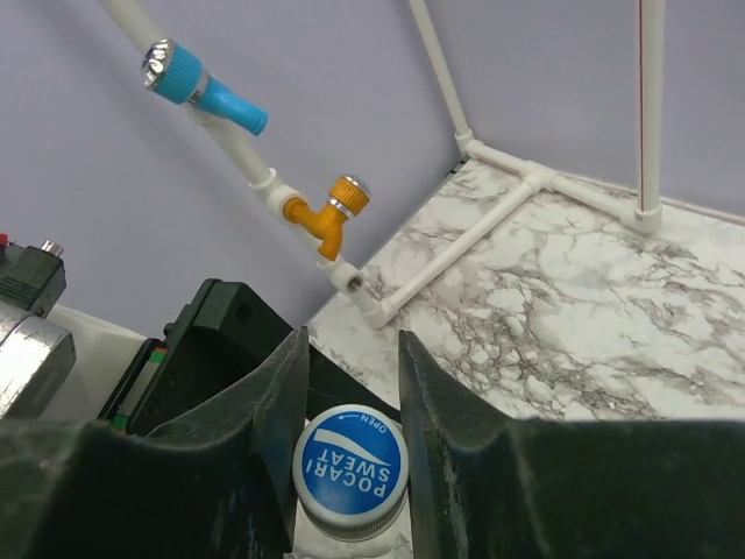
How far away from the viewer does the blue-and-white cap sit? 105mm
Can the hand, opened 42mm, get around the blue-and-white cap? yes
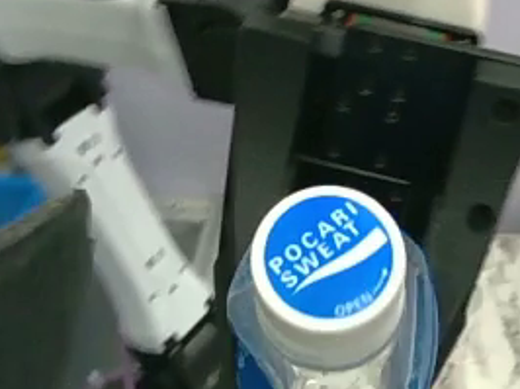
How far away from the viewer does the bottle cap sit? 141mm
Can the hand, opened 40mm, get around the bottle cap? yes
